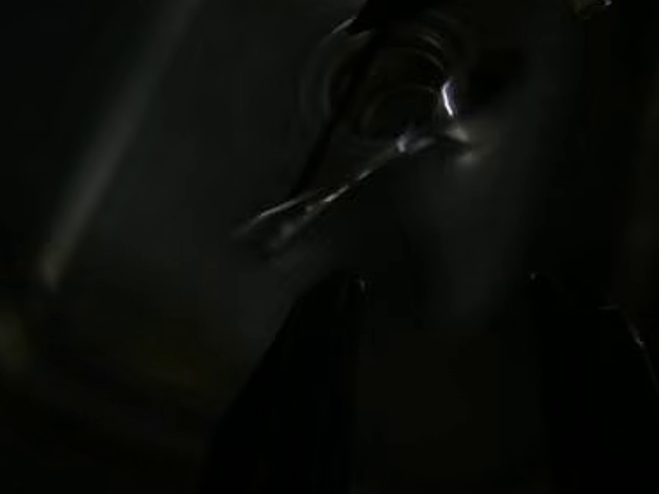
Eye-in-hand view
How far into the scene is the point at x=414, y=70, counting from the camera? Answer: Around 39.5 centimeters.
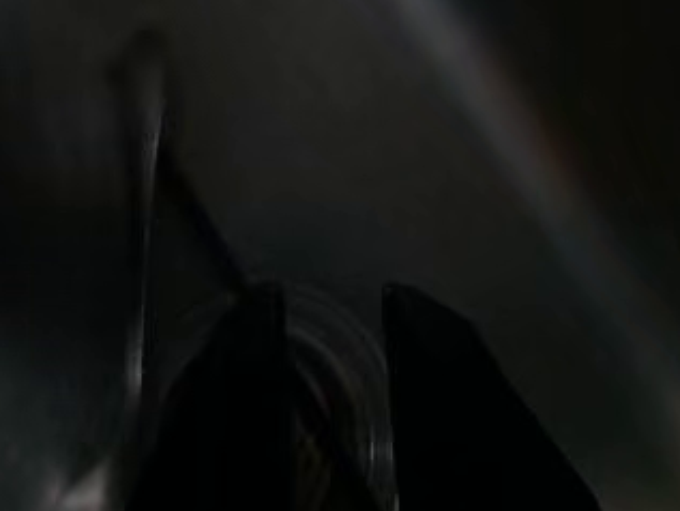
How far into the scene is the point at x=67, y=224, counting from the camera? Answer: Around 23.1 centimeters.
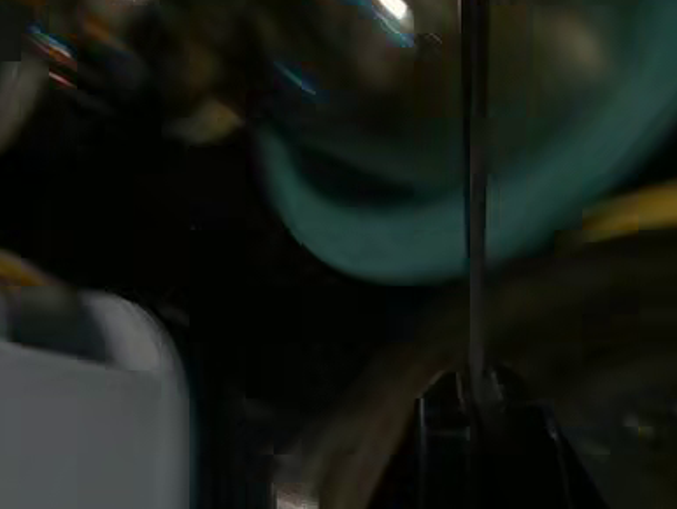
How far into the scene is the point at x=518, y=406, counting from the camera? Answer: Around 9.0 centimeters.
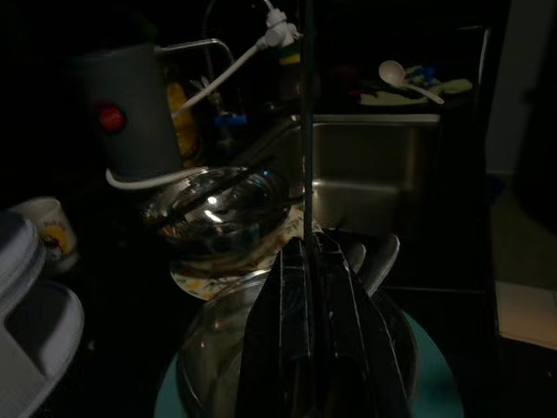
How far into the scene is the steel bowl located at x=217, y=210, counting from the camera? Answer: Around 43.6 centimeters.
